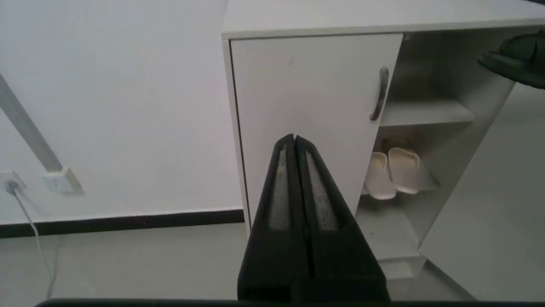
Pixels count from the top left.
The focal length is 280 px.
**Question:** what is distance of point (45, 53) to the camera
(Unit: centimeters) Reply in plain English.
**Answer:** The distance between the lens and point (45, 53) is 61.4 cm.

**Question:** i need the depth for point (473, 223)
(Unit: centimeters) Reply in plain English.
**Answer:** Point (473, 223) sits 60.8 cm from the camera.

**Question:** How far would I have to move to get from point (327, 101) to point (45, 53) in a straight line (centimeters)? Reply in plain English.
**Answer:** The actual distance between point (327, 101) and point (45, 53) is close to 62.7 cm.

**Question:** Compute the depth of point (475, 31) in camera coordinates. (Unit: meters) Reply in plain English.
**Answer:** Point (475, 31) sits 0.545 m from the camera.

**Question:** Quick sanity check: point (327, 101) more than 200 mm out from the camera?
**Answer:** yes

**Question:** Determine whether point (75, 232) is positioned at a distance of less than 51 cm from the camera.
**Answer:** no

